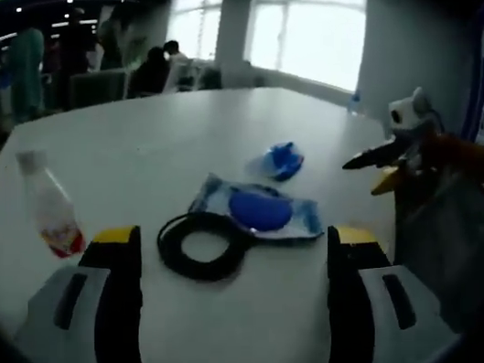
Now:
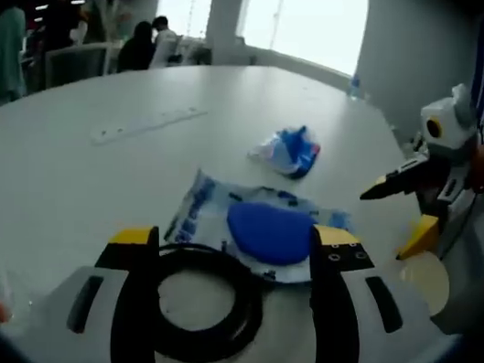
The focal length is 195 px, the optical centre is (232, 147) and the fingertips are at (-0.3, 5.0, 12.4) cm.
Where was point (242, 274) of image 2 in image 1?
[236, 231]
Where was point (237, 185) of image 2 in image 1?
[238, 182]
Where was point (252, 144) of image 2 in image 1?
[254, 154]
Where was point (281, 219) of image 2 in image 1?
[267, 203]
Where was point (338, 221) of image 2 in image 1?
[309, 206]
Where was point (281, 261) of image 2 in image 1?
[264, 229]
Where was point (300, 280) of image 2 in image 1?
[276, 238]
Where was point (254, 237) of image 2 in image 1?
[247, 213]
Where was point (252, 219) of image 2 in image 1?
[246, 202]
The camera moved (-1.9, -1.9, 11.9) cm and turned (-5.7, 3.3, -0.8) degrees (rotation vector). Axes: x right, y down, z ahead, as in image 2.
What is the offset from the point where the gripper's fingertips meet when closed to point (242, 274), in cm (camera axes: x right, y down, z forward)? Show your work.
Same point in image 1: (236, 231)
Lens distortion: too large to triangulate
Depth ~ 13.3 cm
Right of the camera ~ 0.8 cm
Down from the camera ~ 10.3 cm
From the fingertips = (right, down, depth) - fingertips = (0.8, 10.3, 13.3) - (-0.3, 5.0, 12.4) = (1.1, 5.3, 0.9) cm
Would the fingertips close on that exact spot? no
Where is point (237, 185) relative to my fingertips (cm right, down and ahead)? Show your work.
Same point in image 1: (238, 182)
Lens distortion: small
Without the rotation = (238, 182) rotated by (5.7, -3.3, 0.8) degrees = (226, 162)
Parallax in y = 162 - 185 = -23 px
Pixels from centre = 162 - 147 = 15 px
Depth = (focal length * move down - pixels from centre * move ahead) / parallax = (195 * (-1.9) - 15 * 11.9) / (-23) = (-370.5 - 178.5) / (-23) = -549 / (-23) = 23.9 cm
Right of the camera = (x - centre x) * depth / focal length = (237 - 232) * 23.9 / 195 = 0.6 cm
Down from the camera = (y - centre y) * depth / focal length = (185 - 147) * 23.9 / 195 = 4.7 cm
From the fingertips = (right, down, depth) - fingertips = (0.6, 4.7, 23.9) - (-0.3, 5.0, 12.4) = (0.9, -0.3, 11.5) cm
Would the fingertips close on that exact spot? no
